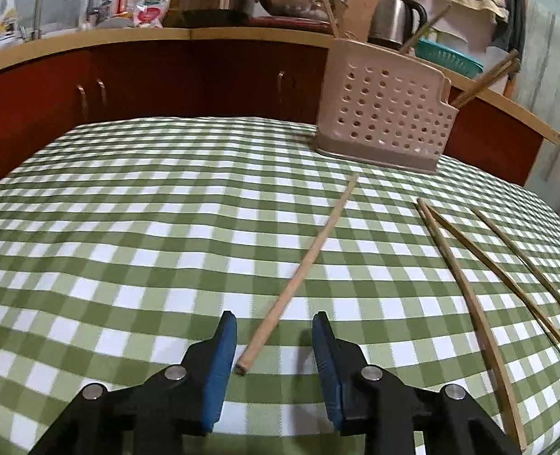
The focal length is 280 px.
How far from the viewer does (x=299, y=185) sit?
256mm

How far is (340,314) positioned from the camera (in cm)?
14.0

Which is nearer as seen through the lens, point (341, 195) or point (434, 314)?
point (434, 314)

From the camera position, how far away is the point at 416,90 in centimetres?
28.0

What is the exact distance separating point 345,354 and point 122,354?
0.095 meters

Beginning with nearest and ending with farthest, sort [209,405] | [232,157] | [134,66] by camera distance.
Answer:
1. [209,405]
2. [232,157]
3. [134,66]

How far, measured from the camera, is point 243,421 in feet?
0.291

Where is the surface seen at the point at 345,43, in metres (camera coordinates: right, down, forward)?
(0.071, -0.202, 0.254)

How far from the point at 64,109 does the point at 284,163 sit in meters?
0.497

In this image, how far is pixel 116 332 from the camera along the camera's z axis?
0.110 meters

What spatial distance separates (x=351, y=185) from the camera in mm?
272

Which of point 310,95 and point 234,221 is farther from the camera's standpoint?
point 310,95

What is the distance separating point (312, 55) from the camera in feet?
2.102

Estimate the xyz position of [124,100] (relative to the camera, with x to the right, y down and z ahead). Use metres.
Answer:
(-0.386, -0.330, 0.578)

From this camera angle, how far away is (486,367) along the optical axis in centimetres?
11.6

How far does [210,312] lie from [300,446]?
0.248ft

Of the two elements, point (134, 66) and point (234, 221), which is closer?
point (234, 221)

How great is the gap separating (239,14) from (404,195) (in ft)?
3.090

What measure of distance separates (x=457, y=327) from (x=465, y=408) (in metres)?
0.104

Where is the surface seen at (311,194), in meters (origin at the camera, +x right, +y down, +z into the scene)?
(0.028, -0.029, 0.244)

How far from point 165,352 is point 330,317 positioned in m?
0.083

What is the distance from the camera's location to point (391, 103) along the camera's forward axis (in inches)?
11.50

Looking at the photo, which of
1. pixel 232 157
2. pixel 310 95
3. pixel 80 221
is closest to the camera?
pixel 80 221
